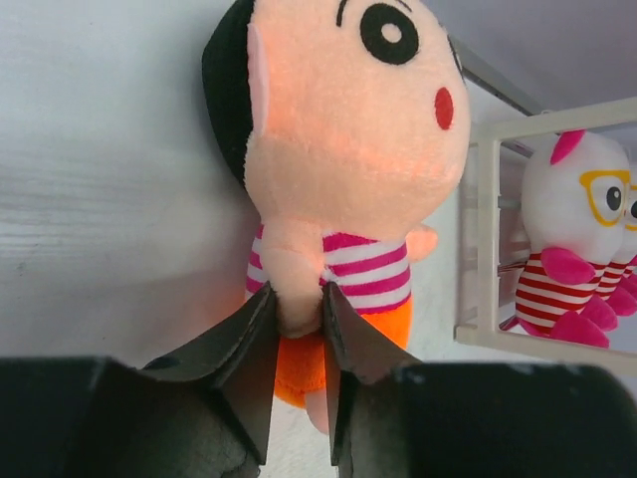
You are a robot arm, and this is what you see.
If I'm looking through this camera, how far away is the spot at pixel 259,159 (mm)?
127 mm
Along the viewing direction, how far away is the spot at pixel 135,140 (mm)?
148 mm
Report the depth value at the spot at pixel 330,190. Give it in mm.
127 mm
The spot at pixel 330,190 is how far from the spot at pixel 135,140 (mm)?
80 mm
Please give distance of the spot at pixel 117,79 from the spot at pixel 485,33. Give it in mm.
331 mm
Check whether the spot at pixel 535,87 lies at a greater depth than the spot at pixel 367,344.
Yes
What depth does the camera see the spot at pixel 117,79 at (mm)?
143 mm
